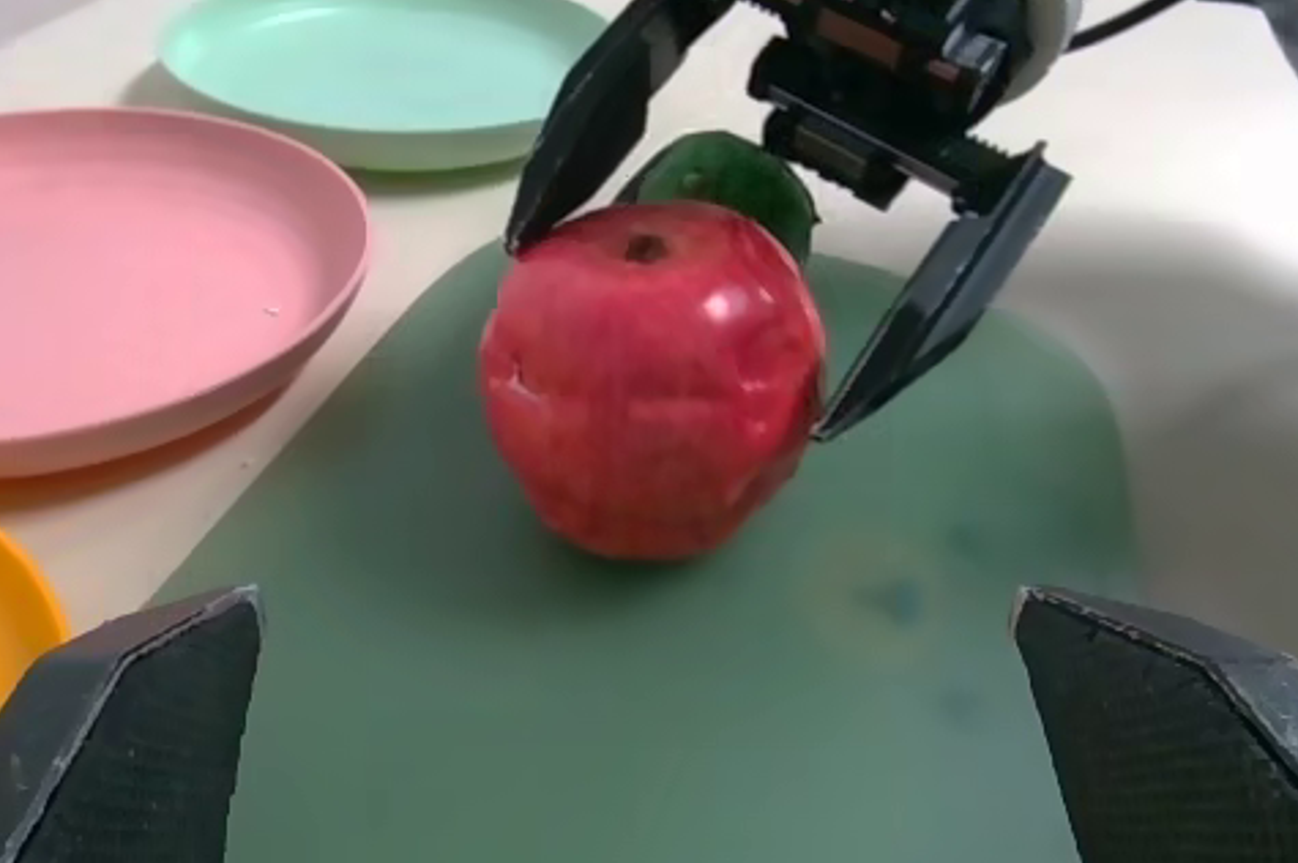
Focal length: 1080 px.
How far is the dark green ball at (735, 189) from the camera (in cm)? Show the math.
True span ≈ 4.6 cm
Edge pixels: (651, 161), (817, 217)
Apparent span = √((817 - 651)² + (217 - 161)²) = 175 px
Distance = focal length × true span / apparent span = 1080 × 4.6 / 175 = 28.4 cm
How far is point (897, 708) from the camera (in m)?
0.22
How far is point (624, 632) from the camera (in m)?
0.23
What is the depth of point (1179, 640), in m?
0.08
